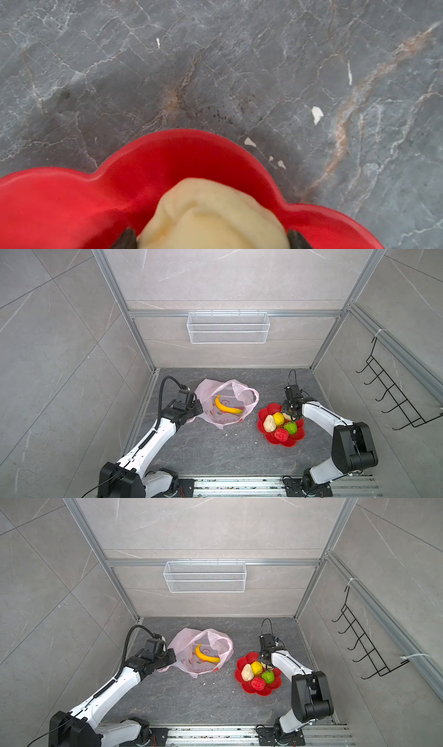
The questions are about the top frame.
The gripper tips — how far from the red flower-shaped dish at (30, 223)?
Measured from the fingertips, the red flower-shaped dish at (30, 223) is 9 centimeters away.
